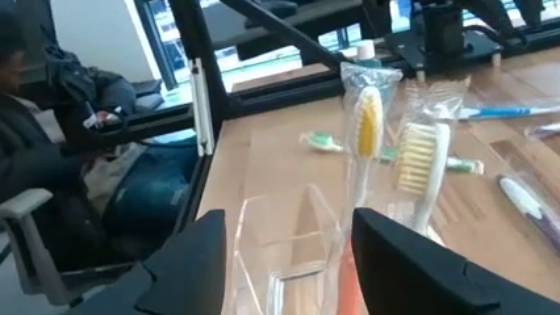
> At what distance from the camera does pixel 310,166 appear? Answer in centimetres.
The depth is 49.8 centimetres.
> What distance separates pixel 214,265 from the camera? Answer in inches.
It's roughly 3.4 inches from the lens.
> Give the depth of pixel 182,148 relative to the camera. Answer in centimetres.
The camera is 125.3 centimetres from pixel 182,148.
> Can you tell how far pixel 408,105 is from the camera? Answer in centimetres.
It's about 56.9 centimetres away.
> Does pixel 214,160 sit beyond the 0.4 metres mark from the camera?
Yes
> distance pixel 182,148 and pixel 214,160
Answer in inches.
Close to 28.2 inches.
